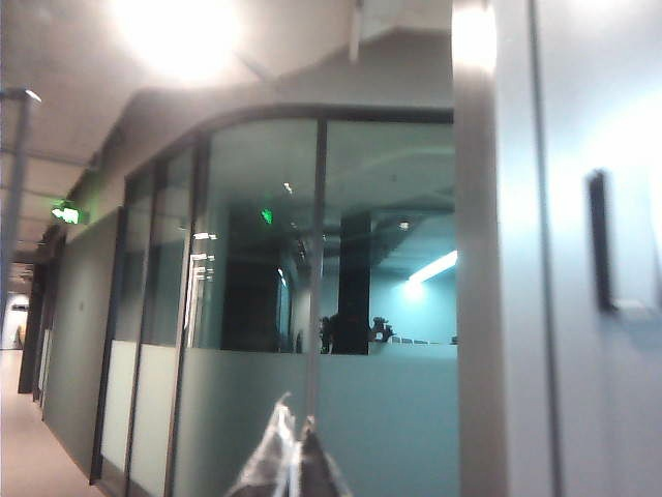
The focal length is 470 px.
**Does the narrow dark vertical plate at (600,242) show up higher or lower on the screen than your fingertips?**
higher

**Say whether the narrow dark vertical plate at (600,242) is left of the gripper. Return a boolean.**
false

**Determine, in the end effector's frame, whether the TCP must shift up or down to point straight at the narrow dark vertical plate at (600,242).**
down

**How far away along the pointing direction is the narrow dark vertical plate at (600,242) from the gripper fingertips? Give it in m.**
0.180 m

